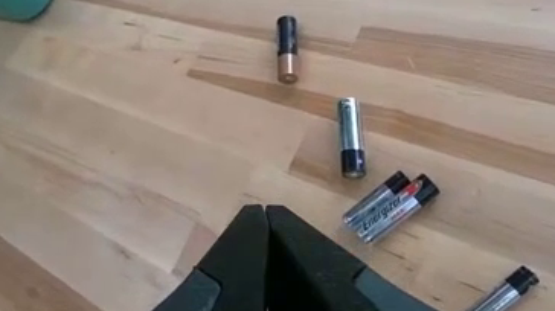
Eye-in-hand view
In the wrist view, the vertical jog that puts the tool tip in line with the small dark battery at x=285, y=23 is 1.0 cm up.
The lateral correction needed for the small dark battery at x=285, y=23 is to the right.
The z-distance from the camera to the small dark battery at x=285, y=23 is 35.1 cm.
